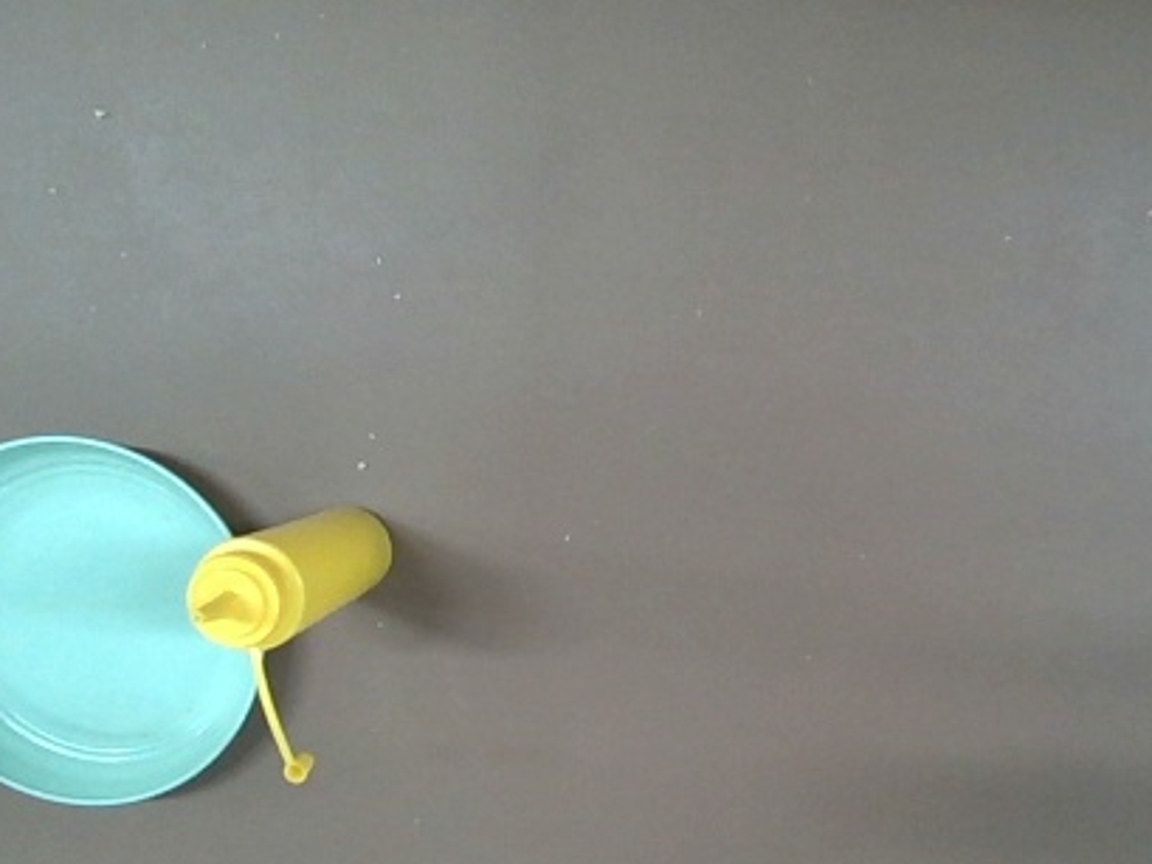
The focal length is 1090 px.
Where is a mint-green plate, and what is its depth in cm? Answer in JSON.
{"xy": [54, 662], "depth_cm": 59.1}
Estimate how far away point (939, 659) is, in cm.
58.8
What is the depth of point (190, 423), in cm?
57.4
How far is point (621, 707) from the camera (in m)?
0.595
